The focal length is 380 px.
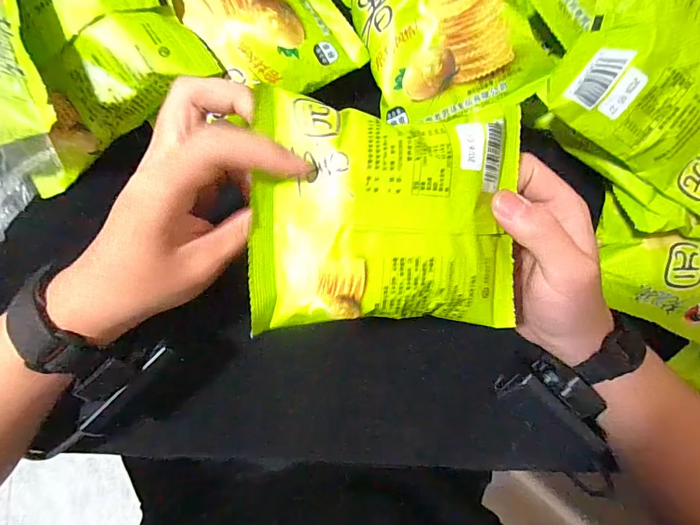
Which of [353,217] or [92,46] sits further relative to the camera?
[92,46]

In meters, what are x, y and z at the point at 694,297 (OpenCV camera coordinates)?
(0.239, 0.024, 0.264)

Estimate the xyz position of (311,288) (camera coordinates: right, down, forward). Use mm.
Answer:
(-19, 13, 186)

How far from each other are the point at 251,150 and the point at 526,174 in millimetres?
151

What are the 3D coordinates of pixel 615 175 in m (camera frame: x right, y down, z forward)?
(0.173, -0.057, 0.248)

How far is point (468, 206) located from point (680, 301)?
195 millimetres

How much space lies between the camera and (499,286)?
0.22 m

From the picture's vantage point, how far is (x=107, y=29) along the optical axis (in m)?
0.22

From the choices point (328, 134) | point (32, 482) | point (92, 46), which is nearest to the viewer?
point (328, 134)

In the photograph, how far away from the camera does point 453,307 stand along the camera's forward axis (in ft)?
0.66

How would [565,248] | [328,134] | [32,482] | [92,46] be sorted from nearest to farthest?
[328,134]
[565,248]
[92,46]
[32,482]

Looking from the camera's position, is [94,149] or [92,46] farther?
[94,149]

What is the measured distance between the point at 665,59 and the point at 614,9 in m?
0.04

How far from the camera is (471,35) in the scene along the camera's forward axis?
236 millimetres

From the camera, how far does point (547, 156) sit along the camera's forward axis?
11.92 inches

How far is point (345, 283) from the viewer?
18.5 centimetres

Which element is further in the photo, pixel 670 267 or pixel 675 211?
pixel 670 267

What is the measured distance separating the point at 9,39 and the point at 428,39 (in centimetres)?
23.7

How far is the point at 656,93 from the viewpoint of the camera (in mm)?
212

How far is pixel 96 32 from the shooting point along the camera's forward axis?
0.712 feet

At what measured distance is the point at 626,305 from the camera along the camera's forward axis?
263mm

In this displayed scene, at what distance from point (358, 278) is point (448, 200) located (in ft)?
0.19

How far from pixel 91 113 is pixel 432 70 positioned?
0.22 metres
